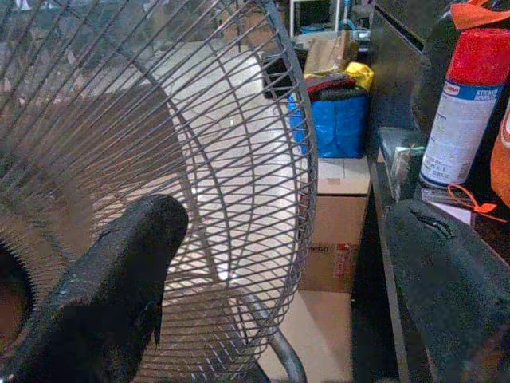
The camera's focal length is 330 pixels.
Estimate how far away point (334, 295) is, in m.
1.019
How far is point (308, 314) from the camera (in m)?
0.977
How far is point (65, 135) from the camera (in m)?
0.166
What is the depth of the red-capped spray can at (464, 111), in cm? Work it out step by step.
True size ≈ 20.4 cm
Opposite edges: (440, 186), (492, 28)
Size in the image = √((492 − 440)² + (186 − 28)²) = 166 px
Distance from the camera = focal length × true size ÷ size in the image = 330 × 20.4 ÷ 166 = 40.6 cm
